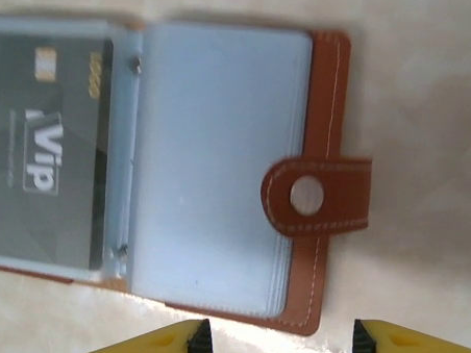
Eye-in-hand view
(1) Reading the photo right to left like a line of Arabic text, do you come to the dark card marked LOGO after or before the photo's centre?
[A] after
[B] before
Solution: A
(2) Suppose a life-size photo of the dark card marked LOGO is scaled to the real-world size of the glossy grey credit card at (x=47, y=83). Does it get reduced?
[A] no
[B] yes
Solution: A
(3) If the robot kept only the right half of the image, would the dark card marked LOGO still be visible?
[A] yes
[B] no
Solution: B
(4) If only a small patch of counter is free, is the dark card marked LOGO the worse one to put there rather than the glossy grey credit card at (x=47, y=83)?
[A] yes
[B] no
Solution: B
